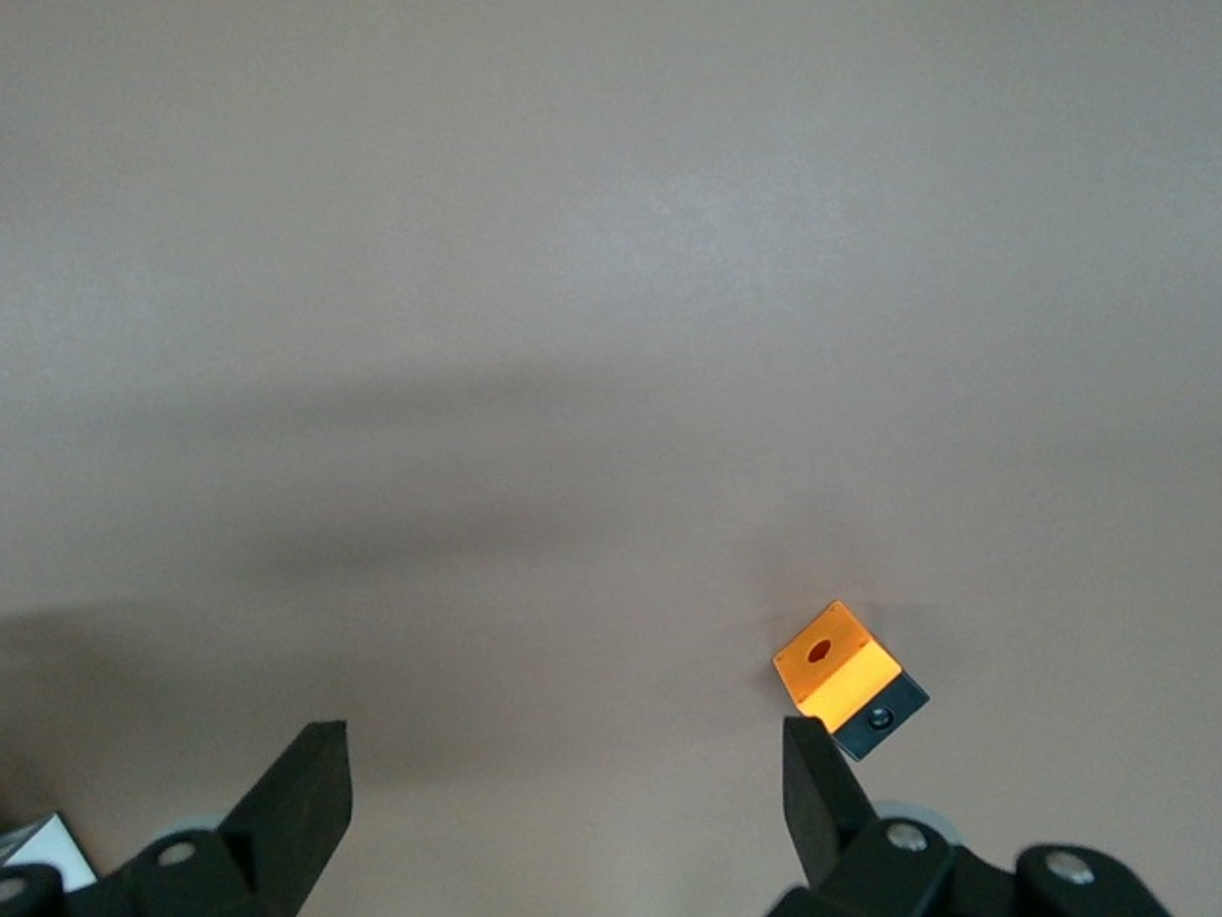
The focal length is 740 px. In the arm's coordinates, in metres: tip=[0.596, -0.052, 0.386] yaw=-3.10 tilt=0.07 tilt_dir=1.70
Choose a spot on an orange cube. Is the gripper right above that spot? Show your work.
Orange cube: pixel (841, 667)
Going straight down, the gripper lands at: (591, 443)
Error right in the image ≈ 0.171 m
Error up in the image ≈ -0.148 m
Image right, in the arm's axes = (cos(yaw), sin(yaw)) = (cos(-3.10), sin(-3.10)) = (-0.999, -0.042)
Image up, in the arm's axes = (-sin(yaw), cos(yaw)) = (0.042, -0.999)
Move = error right × image right + error up × image up = 0.171 × (-0.999, -0.042) + (-0.148) × (0.042, -0.999) = (-0.177, 0.141) m
Goal = tip + move = (0.596, -0.052) + (-0.177, 0.141) = (0.419, 0.089) m
Distance to move = √((-0.177)² + 0.141²) = 0.226 m
Lined up (within 0.02 m)? 0.226 ≥ 0.02, so no
